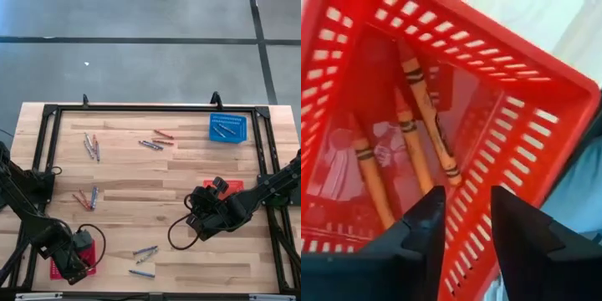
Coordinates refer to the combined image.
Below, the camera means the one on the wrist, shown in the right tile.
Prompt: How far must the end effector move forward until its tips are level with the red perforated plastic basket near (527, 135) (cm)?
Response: 3.7 cm.

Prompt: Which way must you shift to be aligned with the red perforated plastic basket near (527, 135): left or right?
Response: Right.

